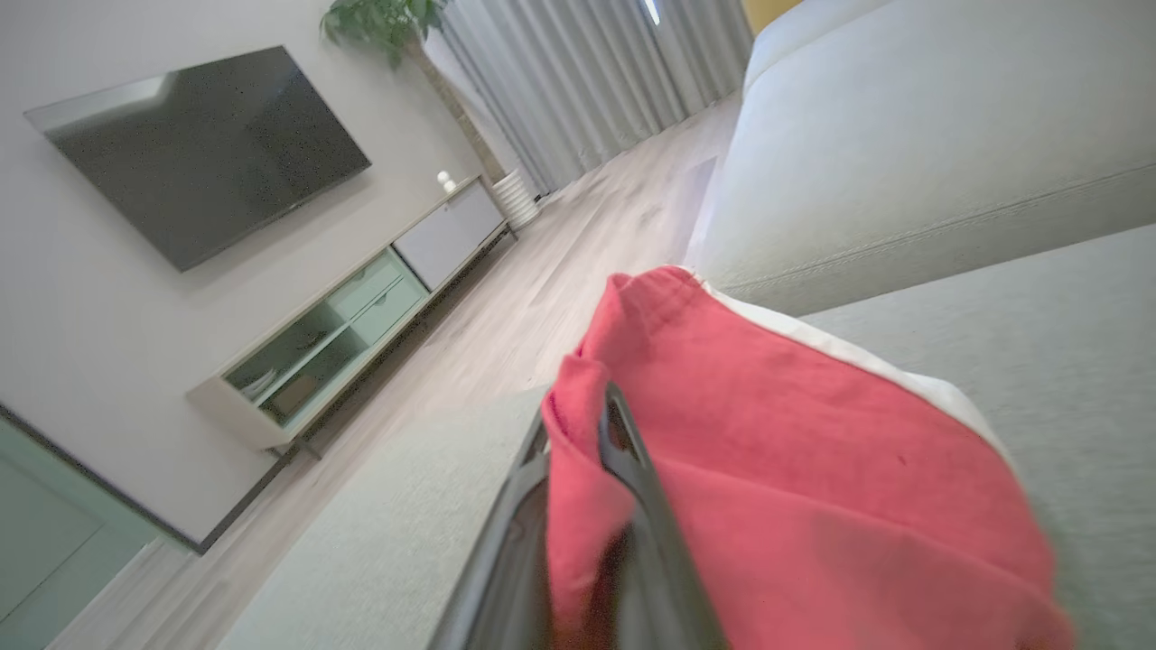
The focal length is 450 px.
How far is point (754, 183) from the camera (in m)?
0.591
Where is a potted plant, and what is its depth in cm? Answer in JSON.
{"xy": [386, 25], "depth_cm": 267.1}
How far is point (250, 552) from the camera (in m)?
1.491
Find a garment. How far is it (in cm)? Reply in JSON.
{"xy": [897, 508], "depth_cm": 12.8}
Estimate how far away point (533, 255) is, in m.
2.469
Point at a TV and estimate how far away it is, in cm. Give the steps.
Location: (210, 145)
Edges: (161, 74), (251, 232)
Size in the image = √((251 − 161)² + (232 − 74)²) = 182 px
True size ≈ 74.1 cm
Depth = focal length × true size ÷ size in the image = 450 × 74.1 ÷ 182 = 183.2 cm
